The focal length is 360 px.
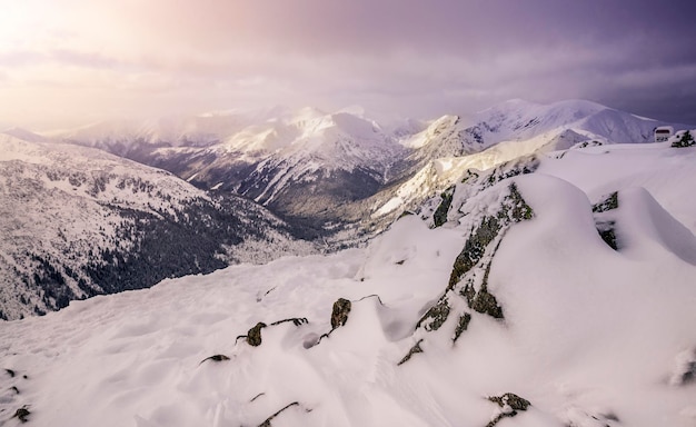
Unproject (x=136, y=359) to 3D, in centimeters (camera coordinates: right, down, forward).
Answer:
(-1129, 779, 1898)

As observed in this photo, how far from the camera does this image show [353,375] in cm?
1170

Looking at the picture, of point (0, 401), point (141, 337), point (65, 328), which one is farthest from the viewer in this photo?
point (65, 328)

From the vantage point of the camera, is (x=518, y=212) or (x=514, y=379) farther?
(x=518, y=212)

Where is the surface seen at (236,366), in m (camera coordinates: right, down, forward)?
(-4.76, 6.51, 15.17)

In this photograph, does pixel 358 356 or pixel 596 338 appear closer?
pixel 596 338

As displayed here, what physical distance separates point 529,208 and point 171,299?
28145 mm

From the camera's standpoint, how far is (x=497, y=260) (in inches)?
463

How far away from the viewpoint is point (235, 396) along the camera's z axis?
13266 millimetres

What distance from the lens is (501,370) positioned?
980 centimetres

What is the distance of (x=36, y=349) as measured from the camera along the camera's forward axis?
24047mm

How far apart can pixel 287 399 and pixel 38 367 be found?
64.0 ft

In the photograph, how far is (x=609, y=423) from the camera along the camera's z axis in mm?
7203

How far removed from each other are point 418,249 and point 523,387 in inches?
605

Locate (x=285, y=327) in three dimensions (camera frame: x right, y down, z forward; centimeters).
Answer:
(-288, 522, 1631)

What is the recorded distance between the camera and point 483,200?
15.9 meters

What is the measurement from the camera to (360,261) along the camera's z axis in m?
32.7

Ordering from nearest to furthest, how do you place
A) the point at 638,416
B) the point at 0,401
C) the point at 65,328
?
1. the point at 638,416
2. the point at 0,401
3. the point at 65,328

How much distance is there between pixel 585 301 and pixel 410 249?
50.5 ft

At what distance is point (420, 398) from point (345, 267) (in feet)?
70.4

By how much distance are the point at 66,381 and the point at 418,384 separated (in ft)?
63.4

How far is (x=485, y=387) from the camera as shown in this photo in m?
9.65
